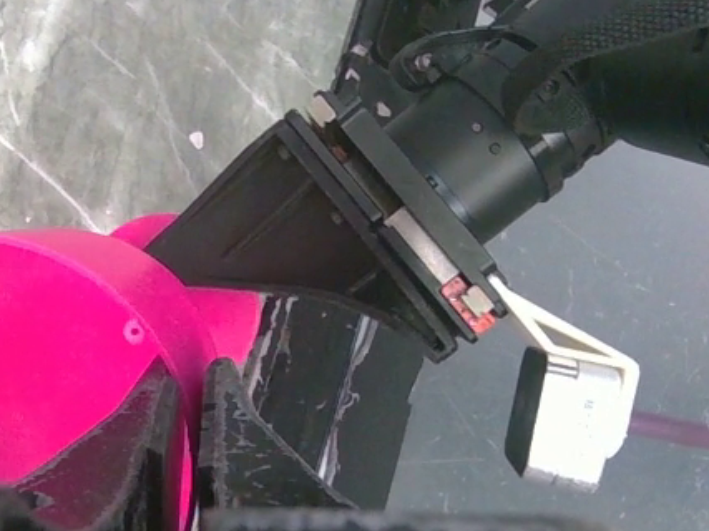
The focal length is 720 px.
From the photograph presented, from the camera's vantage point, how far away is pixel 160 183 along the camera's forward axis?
0.399 meters

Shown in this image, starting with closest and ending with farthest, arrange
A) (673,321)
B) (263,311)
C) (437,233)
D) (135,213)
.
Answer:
(437,233) < (135,213) < (263,311) < (673,321)

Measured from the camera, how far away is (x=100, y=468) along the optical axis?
0.272ft

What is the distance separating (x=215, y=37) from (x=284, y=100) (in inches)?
2.25

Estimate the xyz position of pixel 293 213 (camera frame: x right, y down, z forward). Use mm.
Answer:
(-23, -19, 257)

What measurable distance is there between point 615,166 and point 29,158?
1.478 ft

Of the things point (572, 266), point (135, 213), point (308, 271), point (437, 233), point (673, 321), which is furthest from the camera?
point (673, 321)

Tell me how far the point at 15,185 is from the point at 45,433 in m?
0.225

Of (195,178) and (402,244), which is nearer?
(402,244)

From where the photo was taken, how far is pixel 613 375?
24.5 centimetres

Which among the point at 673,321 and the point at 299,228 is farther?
the point at 673,321

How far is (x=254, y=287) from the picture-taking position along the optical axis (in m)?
0.267

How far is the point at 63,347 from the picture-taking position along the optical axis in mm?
173

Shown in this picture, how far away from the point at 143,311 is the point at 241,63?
13.17 inches

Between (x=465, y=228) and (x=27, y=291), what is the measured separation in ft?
0.450

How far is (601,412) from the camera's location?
0.246 metres

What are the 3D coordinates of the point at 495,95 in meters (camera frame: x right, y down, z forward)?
(0.045, -0.056, 0.250)

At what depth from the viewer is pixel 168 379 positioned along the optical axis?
122 millimetres

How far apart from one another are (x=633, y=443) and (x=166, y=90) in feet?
1.488

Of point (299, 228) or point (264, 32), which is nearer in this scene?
point (299, 228)

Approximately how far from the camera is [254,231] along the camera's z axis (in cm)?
26.1

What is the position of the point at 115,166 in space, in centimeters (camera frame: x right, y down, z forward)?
(-13.3, -5.5, 38.5)

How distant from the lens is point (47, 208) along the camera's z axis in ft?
1.189
